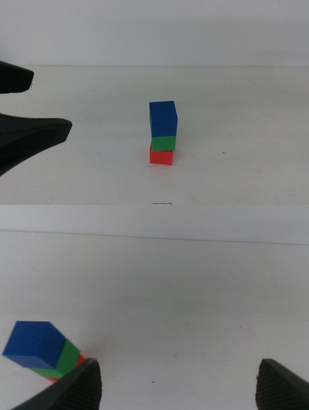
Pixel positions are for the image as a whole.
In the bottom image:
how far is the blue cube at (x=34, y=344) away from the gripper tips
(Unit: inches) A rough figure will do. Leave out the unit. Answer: 11
